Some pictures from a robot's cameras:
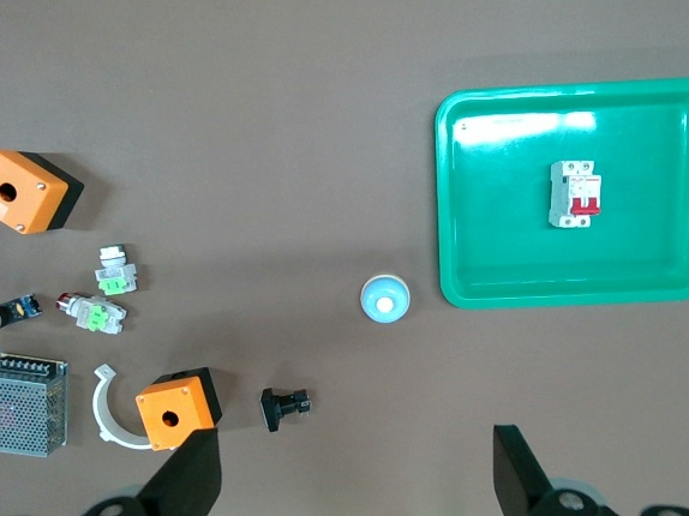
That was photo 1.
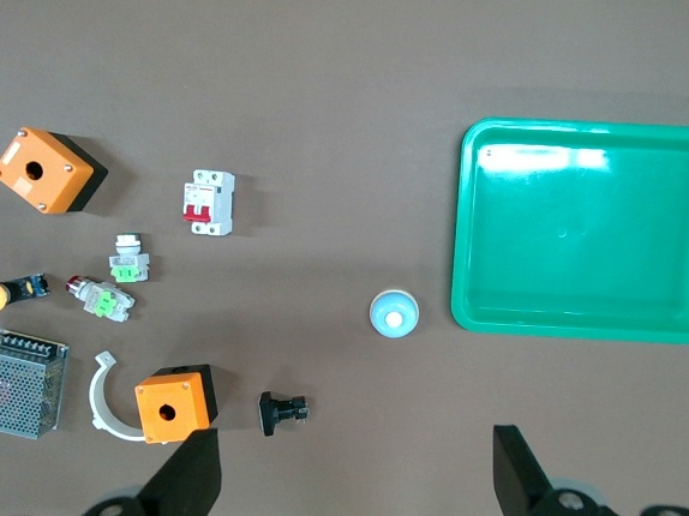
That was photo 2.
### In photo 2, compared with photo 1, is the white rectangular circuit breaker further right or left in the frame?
left

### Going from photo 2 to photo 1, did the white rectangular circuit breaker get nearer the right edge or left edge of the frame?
right edge

